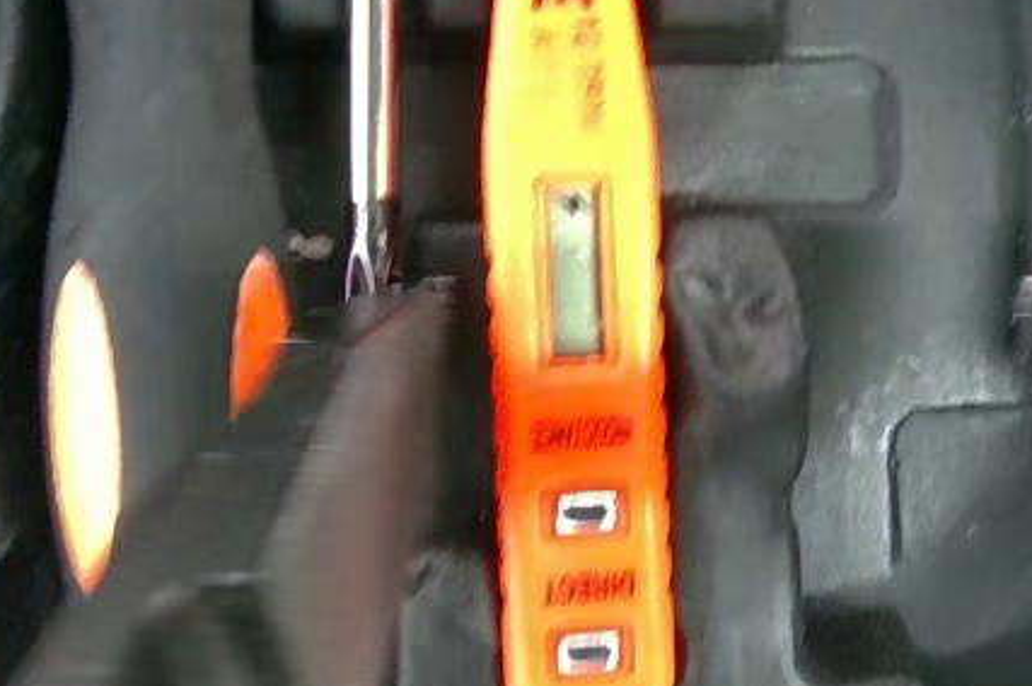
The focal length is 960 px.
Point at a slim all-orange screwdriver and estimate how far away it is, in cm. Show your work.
Pixel: (571, 155)
Endpoints: (484, 204), (658, 198)
Apparent span = sqrt((658 - 484)^2 + (204 - 198)^2) = 174 px
Physical span: about 1.7 cm
Depth = focal length * physical span / apparent span = 960 * 1.7 / 174 = 9.4 cm
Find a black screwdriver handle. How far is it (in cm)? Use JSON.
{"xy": [167, 208], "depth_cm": 9.2}
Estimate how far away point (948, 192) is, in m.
0.122
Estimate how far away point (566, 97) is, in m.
0.094
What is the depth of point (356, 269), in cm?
9.8
